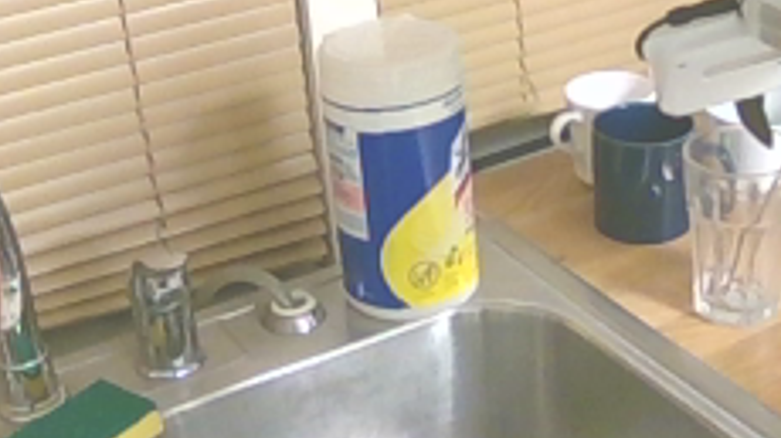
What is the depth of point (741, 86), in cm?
84.8
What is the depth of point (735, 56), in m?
0.817
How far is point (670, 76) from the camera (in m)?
0.825
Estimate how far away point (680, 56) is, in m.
0.808
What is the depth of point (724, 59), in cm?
81.8
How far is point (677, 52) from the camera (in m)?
0.809
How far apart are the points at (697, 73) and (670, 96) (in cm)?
2.7
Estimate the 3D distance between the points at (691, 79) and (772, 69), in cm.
5.2
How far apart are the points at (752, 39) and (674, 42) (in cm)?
4.6
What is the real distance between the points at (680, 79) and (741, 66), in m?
0.039
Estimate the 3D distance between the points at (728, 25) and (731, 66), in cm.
3.4
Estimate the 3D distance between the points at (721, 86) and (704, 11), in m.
0.067
